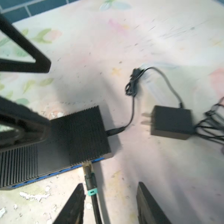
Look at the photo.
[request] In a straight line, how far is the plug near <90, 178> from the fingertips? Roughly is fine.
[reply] Roughly 6 cm
